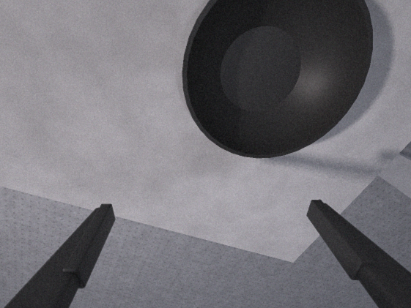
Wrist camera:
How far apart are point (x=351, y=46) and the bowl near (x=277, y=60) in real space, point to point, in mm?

46 millimeters

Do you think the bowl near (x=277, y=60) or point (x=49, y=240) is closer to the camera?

the bowl near (x=277, y=60)

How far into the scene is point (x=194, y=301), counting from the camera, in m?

2.001 meters

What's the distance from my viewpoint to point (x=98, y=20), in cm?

13.6 centimeters

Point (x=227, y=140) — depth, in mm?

155 millimeters

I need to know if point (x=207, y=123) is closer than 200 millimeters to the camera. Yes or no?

yes

